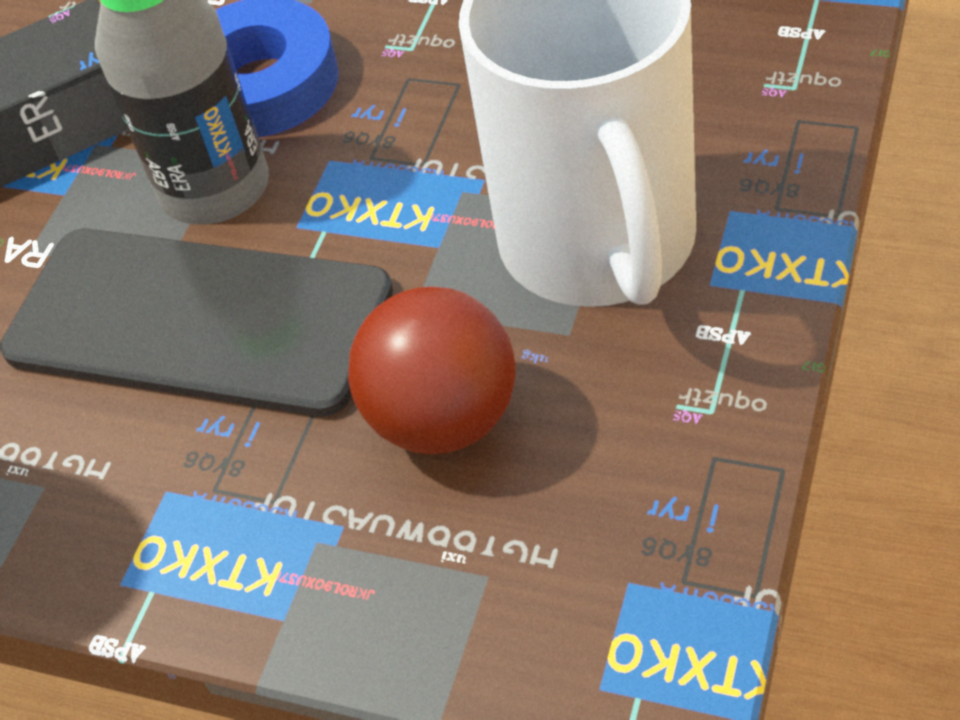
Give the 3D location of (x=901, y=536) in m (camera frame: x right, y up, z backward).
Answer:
(0.403, -0.169, -1.453)

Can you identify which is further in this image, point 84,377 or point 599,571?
point 84,377

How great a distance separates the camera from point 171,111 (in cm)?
56.7

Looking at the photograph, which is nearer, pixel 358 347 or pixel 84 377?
pixel 358 347

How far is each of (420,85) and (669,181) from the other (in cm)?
16.2

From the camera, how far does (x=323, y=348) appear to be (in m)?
0.56

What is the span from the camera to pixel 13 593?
0.52 m

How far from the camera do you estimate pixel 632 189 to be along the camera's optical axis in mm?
477

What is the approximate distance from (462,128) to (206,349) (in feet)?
0.49

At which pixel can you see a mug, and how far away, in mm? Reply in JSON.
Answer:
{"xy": [581, 140], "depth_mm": 496}

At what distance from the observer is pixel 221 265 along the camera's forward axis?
0.59m

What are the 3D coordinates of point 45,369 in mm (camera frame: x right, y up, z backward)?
(-163, -4, -572)

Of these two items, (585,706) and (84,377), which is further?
(84,377)

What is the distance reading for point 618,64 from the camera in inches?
22.13

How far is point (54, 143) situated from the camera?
0.64m

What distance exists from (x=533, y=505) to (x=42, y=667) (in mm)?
178

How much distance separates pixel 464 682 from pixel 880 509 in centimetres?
107.5

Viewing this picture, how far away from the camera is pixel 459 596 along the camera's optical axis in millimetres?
493
